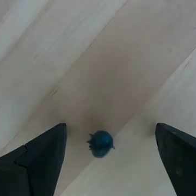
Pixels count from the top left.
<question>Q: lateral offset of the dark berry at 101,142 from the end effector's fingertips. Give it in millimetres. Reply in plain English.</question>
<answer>My estimate is 3 mm to the left.</answer>
